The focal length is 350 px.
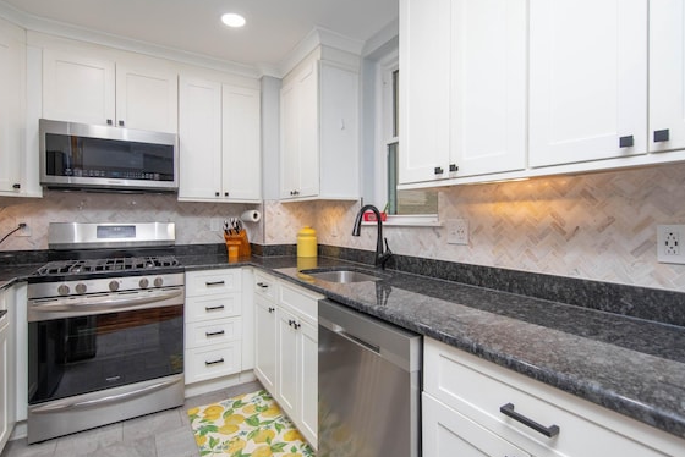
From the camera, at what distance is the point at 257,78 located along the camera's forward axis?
2.97 m

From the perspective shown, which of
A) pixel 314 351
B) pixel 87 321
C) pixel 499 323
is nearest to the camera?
pixel 499 323

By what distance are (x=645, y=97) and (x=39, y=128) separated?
2988 mm

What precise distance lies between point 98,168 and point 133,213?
1.68ft

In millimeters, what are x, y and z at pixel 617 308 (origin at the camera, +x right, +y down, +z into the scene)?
(933, 274, 1174)

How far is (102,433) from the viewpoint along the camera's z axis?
2020 mm

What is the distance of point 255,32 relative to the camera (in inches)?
93.9

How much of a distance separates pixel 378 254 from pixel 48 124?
2.24m

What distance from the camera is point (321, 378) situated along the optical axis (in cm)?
161

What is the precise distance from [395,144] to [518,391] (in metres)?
1.89

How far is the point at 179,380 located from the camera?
2.30 meters

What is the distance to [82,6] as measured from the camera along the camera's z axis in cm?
210

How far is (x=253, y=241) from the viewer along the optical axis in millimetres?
3133

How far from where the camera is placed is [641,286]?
3.69 feet

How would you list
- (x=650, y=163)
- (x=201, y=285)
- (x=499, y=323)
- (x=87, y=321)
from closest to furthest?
(x=650, y=163), (x=499, y=323), (x=87, y=321), (x=201, y=285)

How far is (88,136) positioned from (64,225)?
0.69m

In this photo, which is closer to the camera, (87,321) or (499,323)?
(499,323)

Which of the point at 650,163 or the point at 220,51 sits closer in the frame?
the point at 650,163

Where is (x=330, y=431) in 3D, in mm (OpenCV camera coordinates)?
(-52, 910, 1531)

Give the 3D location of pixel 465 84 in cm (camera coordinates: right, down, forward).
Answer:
(47, -55, 133)

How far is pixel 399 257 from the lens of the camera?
7.01 ft

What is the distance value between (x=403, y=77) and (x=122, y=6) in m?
1.79

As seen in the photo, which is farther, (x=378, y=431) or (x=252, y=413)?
(x=252, y=413)
